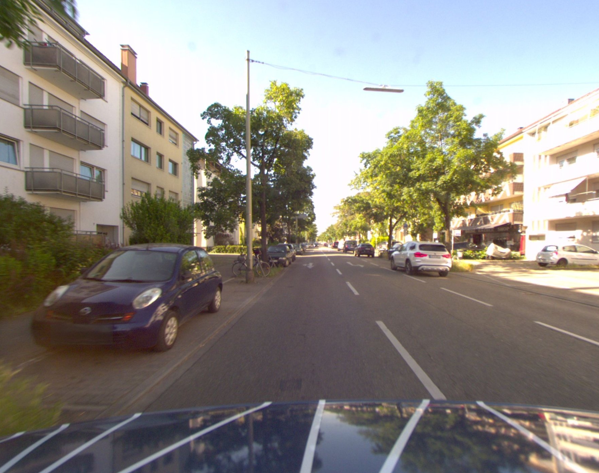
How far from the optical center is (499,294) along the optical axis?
10.3 meters

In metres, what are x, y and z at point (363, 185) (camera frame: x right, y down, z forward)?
(6.85, -5.33, 32.22)

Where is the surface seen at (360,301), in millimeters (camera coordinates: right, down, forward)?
(1770, 1860, 8563)

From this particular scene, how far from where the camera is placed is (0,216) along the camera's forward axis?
9.83 m

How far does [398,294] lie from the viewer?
9.41 metres

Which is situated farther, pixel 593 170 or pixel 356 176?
pixel 356 176

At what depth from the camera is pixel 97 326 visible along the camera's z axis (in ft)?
13.0

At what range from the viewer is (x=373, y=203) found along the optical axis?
2861 cm

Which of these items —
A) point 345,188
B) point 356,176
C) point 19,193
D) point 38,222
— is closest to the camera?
point 38,222

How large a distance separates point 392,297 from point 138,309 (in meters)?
6.84

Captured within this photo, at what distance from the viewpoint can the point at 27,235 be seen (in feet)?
33.5

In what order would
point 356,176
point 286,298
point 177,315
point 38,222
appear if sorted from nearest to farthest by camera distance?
point 177,315
point 286,298
point 38,222
point 356,176

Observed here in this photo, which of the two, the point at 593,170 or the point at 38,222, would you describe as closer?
the point at 38,222

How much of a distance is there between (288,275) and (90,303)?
11597mm

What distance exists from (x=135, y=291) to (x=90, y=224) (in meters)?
16.6

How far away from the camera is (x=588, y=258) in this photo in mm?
16944

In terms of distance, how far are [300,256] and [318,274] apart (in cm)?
1856

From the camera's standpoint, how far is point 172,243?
40.8 feet

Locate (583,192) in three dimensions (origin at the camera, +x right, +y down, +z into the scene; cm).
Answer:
(2075, -320, 2096)

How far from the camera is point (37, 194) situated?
14622 mm

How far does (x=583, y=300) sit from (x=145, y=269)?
12294mm

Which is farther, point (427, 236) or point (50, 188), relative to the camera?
point (427, 236)

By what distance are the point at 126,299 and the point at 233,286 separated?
7.64 m
